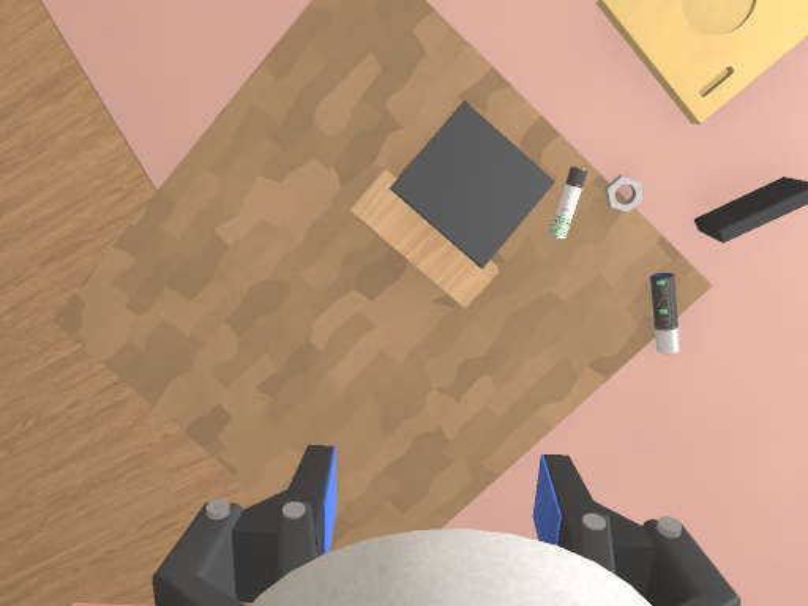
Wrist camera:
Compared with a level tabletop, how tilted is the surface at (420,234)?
0 degrees
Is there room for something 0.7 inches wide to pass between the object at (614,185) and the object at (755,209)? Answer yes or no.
yes
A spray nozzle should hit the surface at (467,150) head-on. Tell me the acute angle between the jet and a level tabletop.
72 degrees
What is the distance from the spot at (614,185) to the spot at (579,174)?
0.9 inches
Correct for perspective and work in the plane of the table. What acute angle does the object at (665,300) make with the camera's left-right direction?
80 degrees
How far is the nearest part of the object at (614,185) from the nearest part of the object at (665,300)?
1.8 inches
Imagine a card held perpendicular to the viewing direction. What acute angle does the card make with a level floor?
16 degrees
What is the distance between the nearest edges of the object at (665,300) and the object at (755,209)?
1.2 inches
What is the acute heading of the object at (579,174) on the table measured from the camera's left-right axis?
75 degrees
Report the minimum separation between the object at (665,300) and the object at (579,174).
2.3 inches
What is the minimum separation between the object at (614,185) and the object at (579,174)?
0.6 inches
